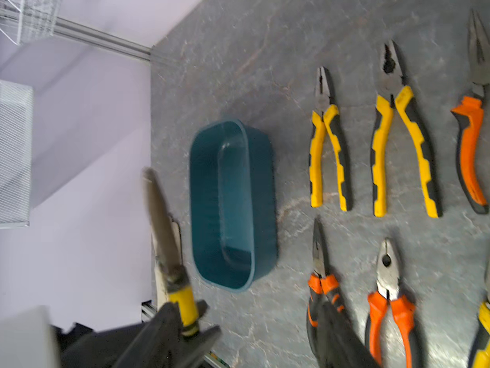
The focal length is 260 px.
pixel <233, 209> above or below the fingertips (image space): above
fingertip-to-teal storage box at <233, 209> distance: 15.3 in
